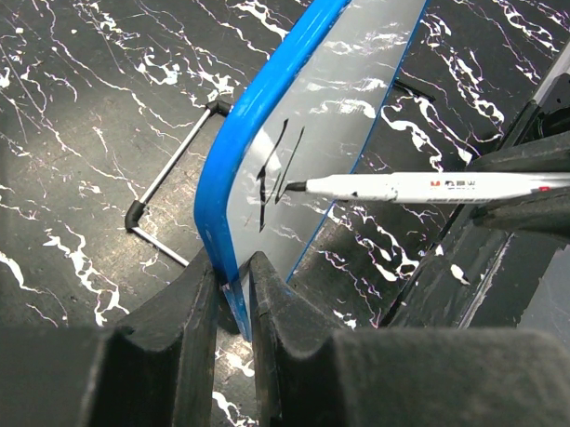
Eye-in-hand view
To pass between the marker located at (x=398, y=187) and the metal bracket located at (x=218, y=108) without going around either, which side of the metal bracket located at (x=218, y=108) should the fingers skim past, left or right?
right

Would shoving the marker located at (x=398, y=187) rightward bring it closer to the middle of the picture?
no

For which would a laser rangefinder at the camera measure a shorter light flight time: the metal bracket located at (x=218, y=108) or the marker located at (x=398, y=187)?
the marker

